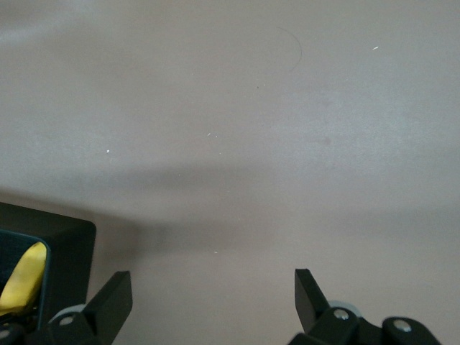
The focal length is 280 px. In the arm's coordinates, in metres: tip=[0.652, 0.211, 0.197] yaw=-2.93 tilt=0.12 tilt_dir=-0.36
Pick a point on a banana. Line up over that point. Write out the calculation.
Banana: pixel (19, 294)
Spot straight below the gripper: (238, 211)
Gap right in the image ≈ -0.257 m
Gap up in the image ≈ -0.089 m
Image right, in the arm's axes = (cos(yaw), sin(yaw)) = (cos(-2.93), sin(-2.93)) = (-0.978, -0.210)
Image up, in the arm's axes = (-sin(yaw), cos(yaw)) = (0.210, -0.978)
Move = gap right × image right + gap up × image up = -0.257 × (-0.978, -0.210) + (-0.089) × (0.210, -0.978) = (0.233, 0.141) m
Goal = tip + move = (0.652, 0.211) + (0.233, 0.141) = (0.885, 0.352) m
Distance to move = √(0.233² + 0.141²) = 0.272 m
Lined up already (within 0.02 m)? 0.272 ≥ 0.02, so no
